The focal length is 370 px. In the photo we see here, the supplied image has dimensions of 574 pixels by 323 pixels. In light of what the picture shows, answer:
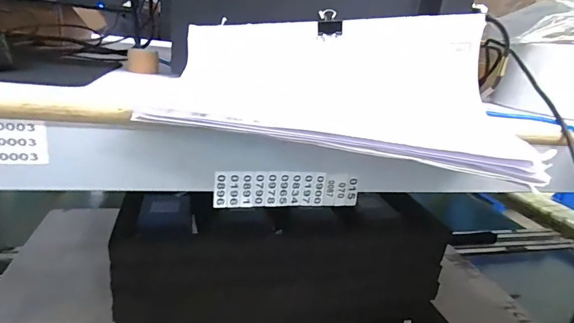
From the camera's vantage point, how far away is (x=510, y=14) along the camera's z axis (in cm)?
58.2

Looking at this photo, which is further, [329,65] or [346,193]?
[329,65]

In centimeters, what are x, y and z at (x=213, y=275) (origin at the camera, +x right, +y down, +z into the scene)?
(-10.1, 15.7, 51.5)

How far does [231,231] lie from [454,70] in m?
0.365

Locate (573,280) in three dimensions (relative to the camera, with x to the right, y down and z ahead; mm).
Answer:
(792, 329, 1021)

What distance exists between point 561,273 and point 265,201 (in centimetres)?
112.8

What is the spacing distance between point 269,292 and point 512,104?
1.428 ft

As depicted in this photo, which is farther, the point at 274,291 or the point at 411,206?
the point at 411,206

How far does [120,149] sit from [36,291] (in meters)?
0.522

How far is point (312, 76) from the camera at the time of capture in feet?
1.263

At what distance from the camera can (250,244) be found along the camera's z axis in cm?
55.3

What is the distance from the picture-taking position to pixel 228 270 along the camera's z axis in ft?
1.722

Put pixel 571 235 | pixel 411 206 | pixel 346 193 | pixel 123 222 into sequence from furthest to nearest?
1. pixel 571 235
2. pixel 411 206
3. pixel 123 222
4. pixel 346 193

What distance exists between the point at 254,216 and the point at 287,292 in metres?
0.122

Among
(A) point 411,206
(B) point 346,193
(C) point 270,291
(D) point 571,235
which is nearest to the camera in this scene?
(B) point 346,193

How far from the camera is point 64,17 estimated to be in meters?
0.610

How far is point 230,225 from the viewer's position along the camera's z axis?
558 millimetres

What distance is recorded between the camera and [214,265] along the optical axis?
520mm

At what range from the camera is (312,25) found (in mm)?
374

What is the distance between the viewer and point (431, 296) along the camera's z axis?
600 mm

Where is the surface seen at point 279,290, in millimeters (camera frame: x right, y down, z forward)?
(-12, 190, 551)

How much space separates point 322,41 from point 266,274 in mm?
343

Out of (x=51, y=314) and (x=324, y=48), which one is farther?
(x=51, y=314)
